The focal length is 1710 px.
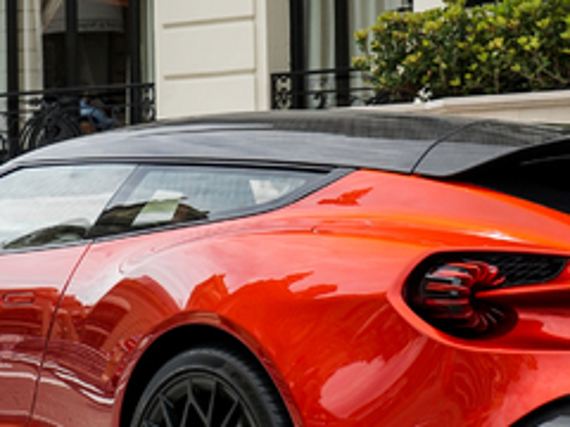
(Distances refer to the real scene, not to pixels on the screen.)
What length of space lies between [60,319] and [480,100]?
6862 millimetres

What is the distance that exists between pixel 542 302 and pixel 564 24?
7.78 m

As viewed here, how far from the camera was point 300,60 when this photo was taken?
660 inches

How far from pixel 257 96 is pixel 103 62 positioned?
2.73 metres

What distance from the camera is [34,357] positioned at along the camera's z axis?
16.4ft

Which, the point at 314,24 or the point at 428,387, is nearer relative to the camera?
the point at 428,387

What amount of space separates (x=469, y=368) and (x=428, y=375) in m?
0.10

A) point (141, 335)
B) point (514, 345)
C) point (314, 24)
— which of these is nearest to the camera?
point (514, 345)

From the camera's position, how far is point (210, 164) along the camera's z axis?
4869mm

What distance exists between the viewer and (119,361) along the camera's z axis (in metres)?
4.65

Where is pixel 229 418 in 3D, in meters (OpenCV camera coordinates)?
(-0.14, 0.52, 4.33)

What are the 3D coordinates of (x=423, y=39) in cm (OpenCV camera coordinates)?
(101, -126, 1234)

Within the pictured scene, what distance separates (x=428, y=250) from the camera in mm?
4018

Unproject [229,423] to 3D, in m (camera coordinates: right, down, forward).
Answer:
(-0.14, 0.53, 4.34)

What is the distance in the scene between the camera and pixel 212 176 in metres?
4.83

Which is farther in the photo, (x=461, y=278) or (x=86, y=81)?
(x=86, y=81)

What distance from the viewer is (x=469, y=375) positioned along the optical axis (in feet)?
12.7

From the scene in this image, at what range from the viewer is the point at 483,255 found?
398 centimetres

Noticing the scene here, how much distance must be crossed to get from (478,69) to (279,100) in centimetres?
476

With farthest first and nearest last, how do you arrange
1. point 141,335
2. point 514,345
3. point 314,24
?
point 314,24 > point 141,335 > point 514,345

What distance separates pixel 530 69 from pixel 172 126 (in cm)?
671

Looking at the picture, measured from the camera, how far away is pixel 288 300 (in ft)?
13.8
